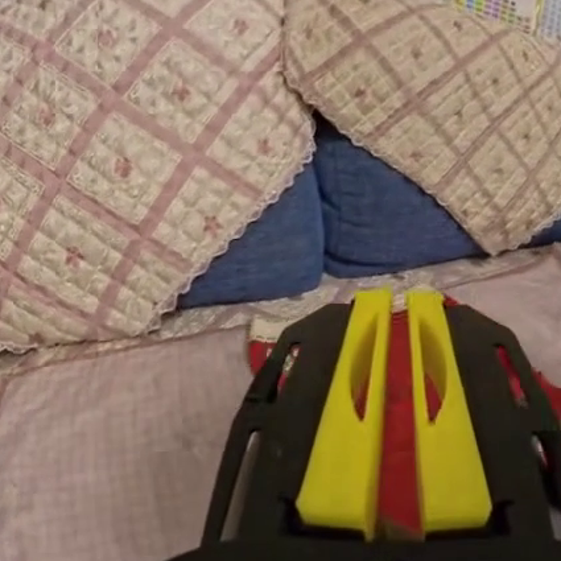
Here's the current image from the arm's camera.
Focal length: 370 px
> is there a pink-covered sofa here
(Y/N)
Y
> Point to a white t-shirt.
I can't answer that: there isn't a white t-shirt in the photo.
